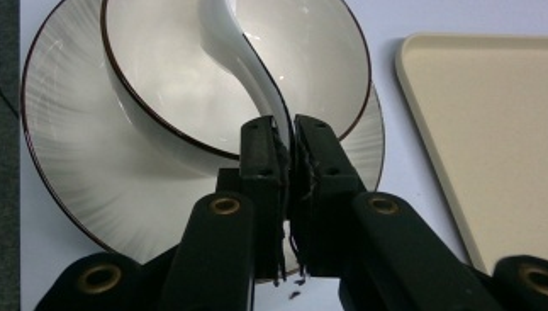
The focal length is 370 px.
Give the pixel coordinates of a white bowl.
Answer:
(162, 60)

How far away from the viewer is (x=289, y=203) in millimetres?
95

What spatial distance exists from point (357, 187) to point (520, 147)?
0.901 feet

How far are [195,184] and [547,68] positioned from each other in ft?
1.148

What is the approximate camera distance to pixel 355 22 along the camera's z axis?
174mm

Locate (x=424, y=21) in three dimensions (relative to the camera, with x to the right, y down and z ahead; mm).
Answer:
(128, -114, 315)

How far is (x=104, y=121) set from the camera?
0.571 feet

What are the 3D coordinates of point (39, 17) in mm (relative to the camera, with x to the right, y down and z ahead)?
(-130, -77, 192)

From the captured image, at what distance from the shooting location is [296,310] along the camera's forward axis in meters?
0.187

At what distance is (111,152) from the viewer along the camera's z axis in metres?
0.169

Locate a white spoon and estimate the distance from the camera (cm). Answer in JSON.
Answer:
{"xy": [234, 34], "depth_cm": 11.5}

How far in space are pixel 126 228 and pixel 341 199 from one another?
0.109 metres

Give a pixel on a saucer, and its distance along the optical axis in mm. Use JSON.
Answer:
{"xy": [60, 179], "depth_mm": 151}

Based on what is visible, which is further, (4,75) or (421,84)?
(4,75)

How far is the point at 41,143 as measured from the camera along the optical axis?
153 millimetres

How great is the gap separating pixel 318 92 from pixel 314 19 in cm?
3.7

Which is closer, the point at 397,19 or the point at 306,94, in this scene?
the point at 306,94

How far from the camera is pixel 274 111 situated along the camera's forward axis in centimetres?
11.2

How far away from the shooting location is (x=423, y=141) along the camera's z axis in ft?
0.862
